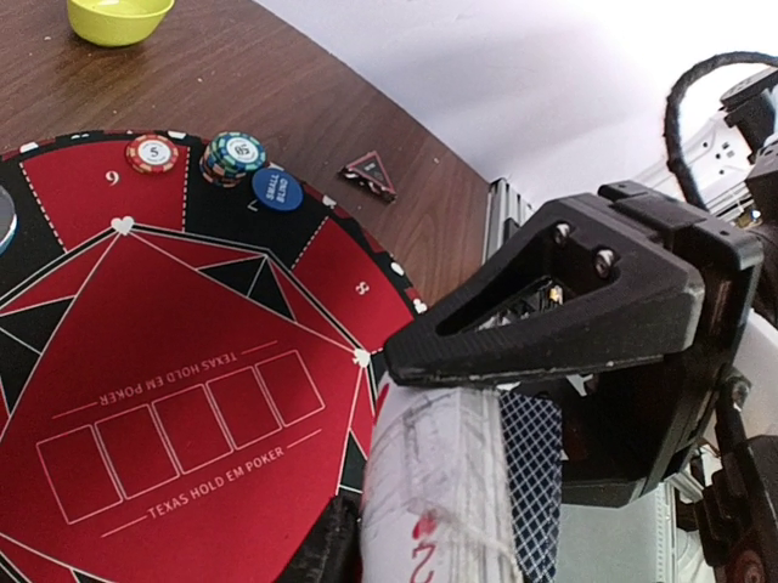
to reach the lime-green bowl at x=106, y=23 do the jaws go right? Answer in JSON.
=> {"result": false}
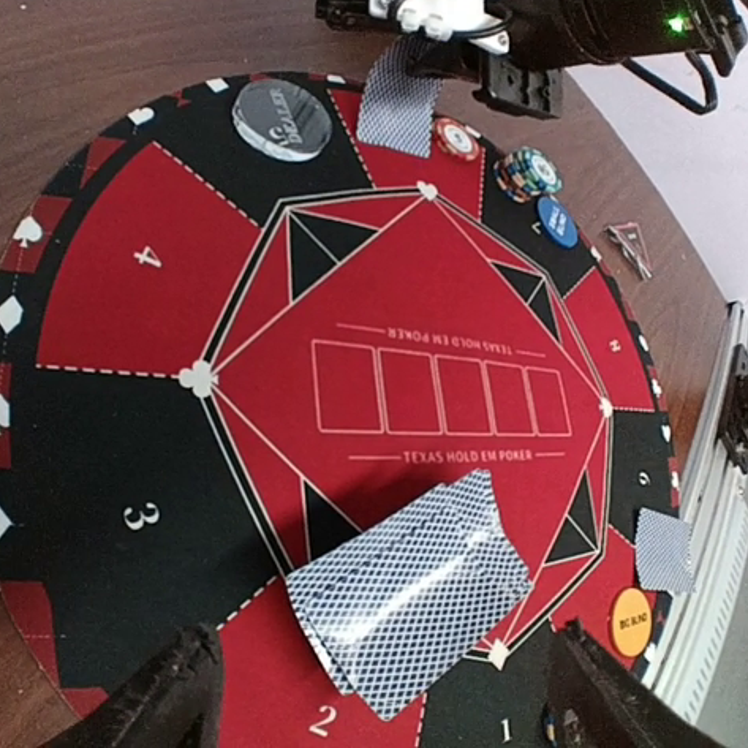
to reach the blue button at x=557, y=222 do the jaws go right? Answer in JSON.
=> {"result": true}
